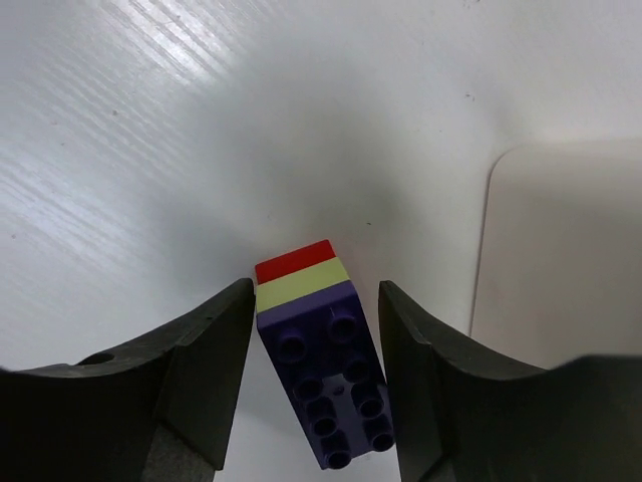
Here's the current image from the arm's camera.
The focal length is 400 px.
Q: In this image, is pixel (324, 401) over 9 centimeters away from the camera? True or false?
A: true
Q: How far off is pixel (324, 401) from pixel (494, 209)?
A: 10.1 centimeters
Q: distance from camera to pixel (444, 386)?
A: 6.5 centimeters
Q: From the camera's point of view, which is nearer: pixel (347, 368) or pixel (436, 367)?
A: pixel (436, 367)
